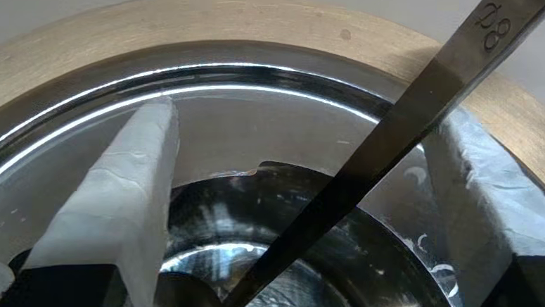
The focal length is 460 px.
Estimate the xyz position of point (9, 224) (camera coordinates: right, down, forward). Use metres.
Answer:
(-0.090, 0.024, 0.153)

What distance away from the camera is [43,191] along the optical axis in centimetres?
16.0

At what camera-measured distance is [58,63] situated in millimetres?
180

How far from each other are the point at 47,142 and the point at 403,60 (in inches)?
5.72

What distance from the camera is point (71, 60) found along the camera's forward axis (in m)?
0.181

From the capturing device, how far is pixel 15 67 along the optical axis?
17.7cm

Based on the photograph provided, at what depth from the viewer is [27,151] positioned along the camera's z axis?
166 mm

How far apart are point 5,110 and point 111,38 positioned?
0.050m

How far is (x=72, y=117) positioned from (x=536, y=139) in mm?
181

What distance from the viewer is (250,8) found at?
203mm

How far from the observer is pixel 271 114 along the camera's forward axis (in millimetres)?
183

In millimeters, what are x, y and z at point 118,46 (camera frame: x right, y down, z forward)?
(-64, -45, 186)

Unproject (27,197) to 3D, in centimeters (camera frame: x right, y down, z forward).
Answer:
(-8.6, 1.5, 15.8)

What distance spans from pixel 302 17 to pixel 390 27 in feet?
0.129

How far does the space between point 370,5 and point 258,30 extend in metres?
0.064

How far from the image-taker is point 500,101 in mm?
189

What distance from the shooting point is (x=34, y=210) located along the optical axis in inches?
6.16

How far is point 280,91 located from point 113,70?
0.068 meters
